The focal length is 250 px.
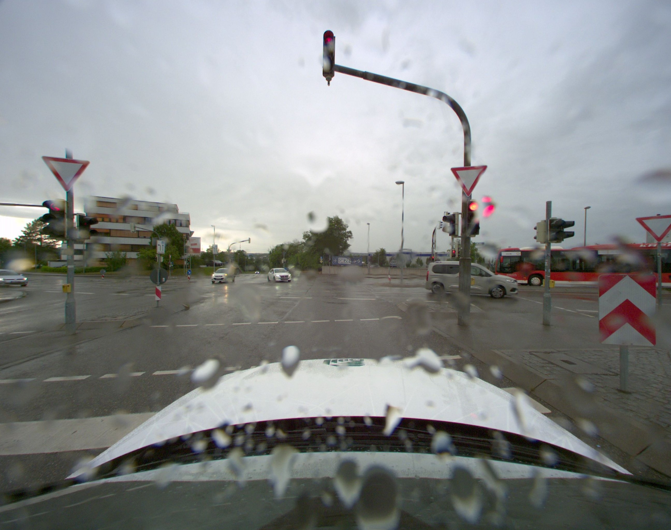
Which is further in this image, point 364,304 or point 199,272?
point 199,272

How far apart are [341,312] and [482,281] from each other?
838 centimetres

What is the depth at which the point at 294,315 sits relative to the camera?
7.77 metres

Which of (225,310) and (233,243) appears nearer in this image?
(225,310)

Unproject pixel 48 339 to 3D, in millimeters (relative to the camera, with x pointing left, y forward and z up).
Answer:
(6389, 5492, -1648)

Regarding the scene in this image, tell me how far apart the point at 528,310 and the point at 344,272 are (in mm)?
35121

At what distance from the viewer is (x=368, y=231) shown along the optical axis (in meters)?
39.3

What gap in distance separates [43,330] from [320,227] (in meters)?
44.7

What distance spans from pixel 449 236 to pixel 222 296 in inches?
477

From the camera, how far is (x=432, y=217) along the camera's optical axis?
660cm

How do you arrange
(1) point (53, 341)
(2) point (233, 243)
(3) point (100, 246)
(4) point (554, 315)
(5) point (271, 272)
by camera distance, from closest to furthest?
(4) point (554, 315) < (1) point (53, 341) < (5) point (271, 272) < (2) point (233, 243) < (3) point (100, 246)

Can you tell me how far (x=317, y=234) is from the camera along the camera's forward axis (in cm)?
5330

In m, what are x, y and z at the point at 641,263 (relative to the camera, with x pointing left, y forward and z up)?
(-21.05, 17.57, 0.00)

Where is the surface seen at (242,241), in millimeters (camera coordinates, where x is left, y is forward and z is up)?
(16362, 42171, 3656)

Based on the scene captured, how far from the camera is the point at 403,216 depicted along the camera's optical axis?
19.8 m

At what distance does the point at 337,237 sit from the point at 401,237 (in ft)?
95.6

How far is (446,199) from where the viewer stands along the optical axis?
21.3 ft

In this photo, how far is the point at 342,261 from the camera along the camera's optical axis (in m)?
43.9

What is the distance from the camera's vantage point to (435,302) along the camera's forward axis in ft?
33.7

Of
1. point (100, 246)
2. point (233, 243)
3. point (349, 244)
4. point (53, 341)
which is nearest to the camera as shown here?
point (53, 341)

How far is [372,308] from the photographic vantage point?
8792mm

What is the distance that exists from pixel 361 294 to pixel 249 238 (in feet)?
110
